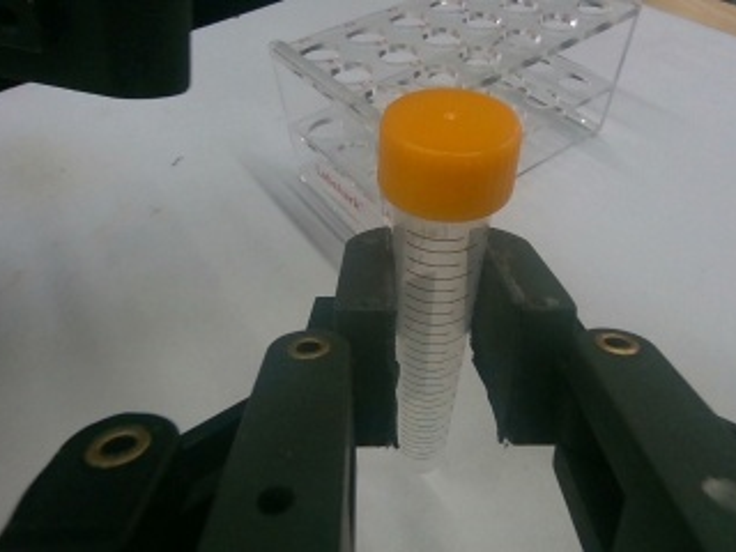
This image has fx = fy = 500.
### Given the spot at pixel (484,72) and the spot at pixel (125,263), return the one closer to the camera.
spot at pixel (484,72)

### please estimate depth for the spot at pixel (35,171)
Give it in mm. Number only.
297

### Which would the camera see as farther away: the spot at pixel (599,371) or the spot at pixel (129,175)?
spot at pixel (129,175)

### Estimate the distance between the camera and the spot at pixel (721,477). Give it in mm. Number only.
48

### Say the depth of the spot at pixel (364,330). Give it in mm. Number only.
77

